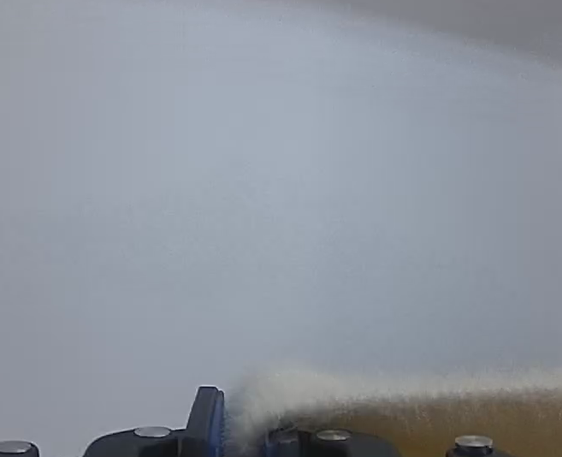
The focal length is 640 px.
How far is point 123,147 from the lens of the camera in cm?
163.3

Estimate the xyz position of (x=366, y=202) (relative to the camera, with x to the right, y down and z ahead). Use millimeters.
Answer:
(224, -69, 1710)

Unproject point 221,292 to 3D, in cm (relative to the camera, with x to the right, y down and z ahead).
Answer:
(-14.1, 15.1, 155.6)

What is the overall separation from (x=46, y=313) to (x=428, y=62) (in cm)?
130.5

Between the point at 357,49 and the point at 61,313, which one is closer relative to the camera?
the point at 61,313

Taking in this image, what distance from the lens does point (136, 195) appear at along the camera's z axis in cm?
159.5

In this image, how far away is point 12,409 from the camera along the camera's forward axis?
4.477 ft

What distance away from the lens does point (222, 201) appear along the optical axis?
1634mm

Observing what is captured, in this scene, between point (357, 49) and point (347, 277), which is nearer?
point (347, 277)

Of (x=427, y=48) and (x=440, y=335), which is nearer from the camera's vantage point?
(x=440, y=335)

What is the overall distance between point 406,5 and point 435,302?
0.876m

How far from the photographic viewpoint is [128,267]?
1.534 metres

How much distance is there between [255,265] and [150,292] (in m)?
0.263

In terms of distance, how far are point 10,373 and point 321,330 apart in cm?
74.7

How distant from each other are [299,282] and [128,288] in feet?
1.361

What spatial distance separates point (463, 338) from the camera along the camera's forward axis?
1629 millimetres

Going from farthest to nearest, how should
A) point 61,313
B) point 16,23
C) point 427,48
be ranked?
1. point 427,48
2. point 16,23
3. point 61,313

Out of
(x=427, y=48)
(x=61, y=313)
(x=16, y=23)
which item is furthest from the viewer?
(x=427, y=48)

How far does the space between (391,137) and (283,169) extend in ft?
1.088

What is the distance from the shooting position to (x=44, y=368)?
141.5 cm

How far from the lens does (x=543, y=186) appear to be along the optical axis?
1.838 metres

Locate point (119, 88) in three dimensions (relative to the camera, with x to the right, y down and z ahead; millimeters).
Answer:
(-430, -377, 1689)

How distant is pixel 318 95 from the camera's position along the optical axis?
179.4cm
